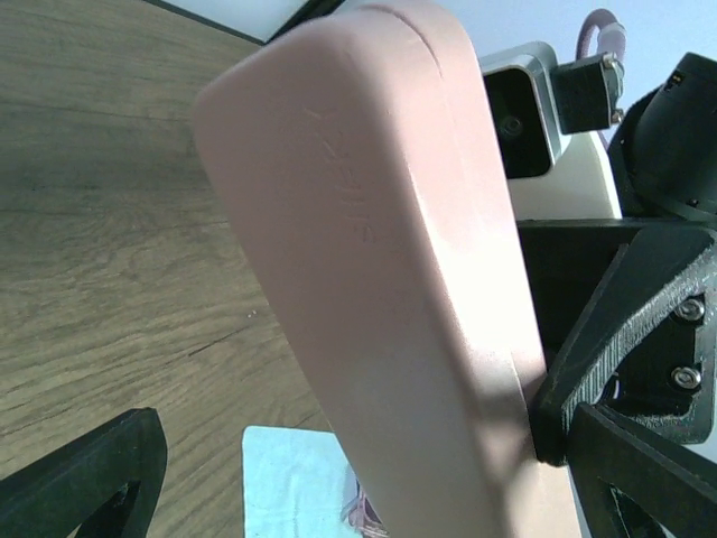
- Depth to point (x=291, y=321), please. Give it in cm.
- Point (x=291, y=321) sits about 13 centimeters away.
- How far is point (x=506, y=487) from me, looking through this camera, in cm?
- Its depth is about 10 centimeters.
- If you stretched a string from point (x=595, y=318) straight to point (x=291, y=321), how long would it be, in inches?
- That's roughly 3 inches.
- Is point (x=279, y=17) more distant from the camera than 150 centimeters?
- no
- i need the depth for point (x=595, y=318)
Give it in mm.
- Looks like 110 millimeters.
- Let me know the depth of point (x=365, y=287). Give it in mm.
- Depth: 92 millimeters.
